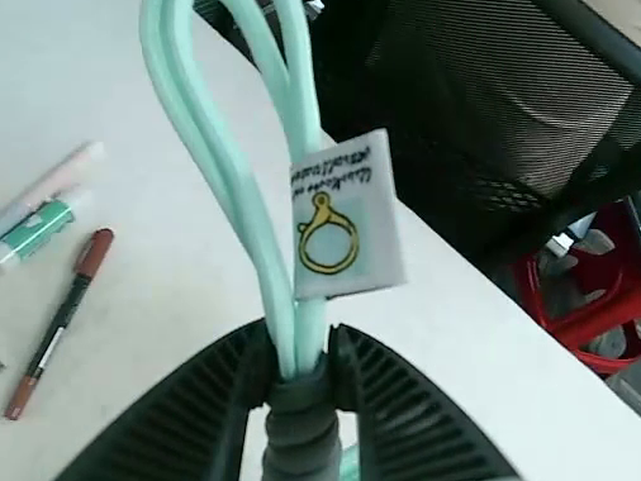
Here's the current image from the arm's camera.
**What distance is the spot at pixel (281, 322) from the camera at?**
Roughly 12.8 centimetres from the viewpoint.

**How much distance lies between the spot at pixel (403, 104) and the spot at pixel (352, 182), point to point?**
About 68.1 centimetres apart.

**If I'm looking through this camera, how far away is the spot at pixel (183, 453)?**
Roughly 9.1 centimetres.

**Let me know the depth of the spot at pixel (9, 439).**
I'd estimate 33.7 centimetres.

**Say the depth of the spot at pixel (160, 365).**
It's about 39.2 centimetres away.

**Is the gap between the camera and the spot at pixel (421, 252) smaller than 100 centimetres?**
Yes.

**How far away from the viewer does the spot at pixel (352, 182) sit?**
12.4 centimetres.

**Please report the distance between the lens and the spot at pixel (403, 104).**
The depth is 77.4 centimetres.

